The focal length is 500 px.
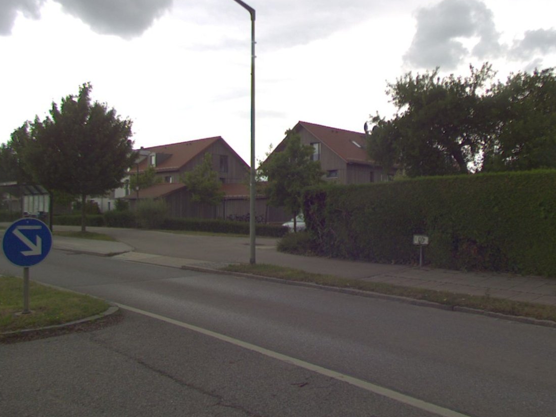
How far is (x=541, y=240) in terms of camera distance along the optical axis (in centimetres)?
950

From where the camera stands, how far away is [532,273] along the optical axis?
9.88 m

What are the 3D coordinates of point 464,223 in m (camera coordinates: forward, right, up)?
(10.42, 3.94, -0.30)

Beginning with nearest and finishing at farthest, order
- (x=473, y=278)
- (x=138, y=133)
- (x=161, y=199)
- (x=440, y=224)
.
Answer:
(x=473, y=278), (x=440, y=224), (x=138, y=133), (x=161, y=199)

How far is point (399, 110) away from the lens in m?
17.7

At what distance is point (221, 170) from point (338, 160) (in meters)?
20.7

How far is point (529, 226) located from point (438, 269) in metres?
2.37

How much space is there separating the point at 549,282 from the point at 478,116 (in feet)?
28.3

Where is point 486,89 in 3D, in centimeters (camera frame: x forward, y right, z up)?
(1750, 746, 411)

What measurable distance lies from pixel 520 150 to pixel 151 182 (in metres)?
30.8

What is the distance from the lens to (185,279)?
1123 cm

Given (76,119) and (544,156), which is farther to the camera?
(76,119)

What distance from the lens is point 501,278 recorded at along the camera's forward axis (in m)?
10.0

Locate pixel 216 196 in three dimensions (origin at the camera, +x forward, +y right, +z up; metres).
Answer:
(35.44, -4.32, 0.80)

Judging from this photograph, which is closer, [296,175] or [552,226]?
[552,226]

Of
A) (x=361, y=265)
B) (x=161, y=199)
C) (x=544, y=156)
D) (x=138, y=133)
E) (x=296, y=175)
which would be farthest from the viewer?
(x=161, y=199)

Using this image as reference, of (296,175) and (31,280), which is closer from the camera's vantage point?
(31,280)

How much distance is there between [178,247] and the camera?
740 inches

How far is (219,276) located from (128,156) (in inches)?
599

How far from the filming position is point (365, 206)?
40.4 feet

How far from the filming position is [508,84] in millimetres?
17608

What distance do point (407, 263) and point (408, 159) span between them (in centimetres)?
653

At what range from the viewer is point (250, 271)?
1140 centimetres
